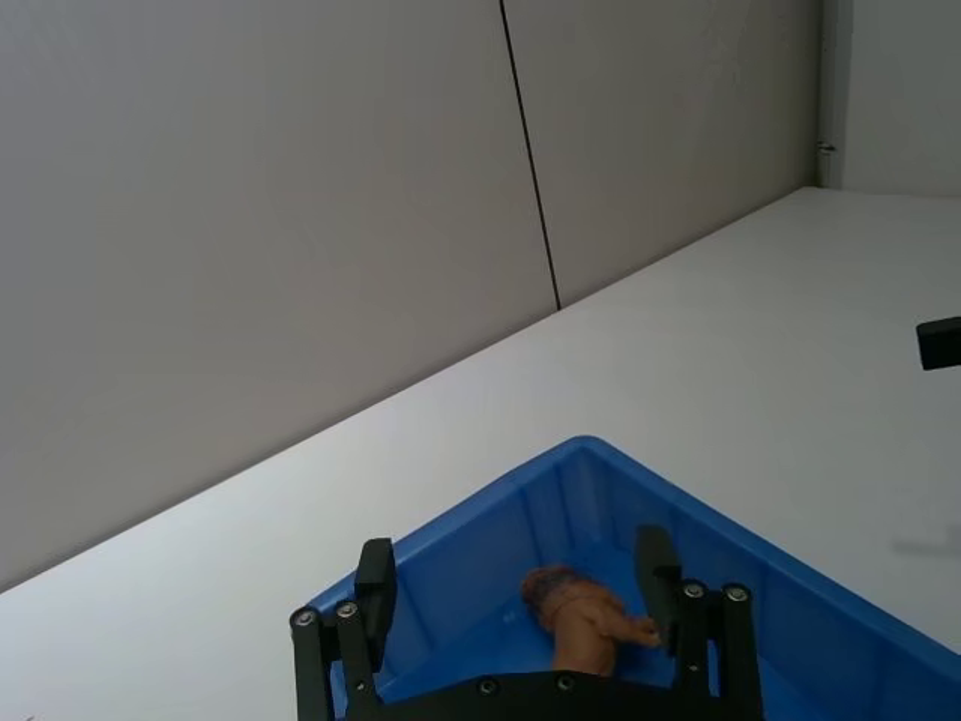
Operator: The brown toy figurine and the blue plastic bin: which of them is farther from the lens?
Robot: brown toy figurine
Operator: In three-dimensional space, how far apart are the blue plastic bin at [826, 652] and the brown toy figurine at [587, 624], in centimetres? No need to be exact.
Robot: 9
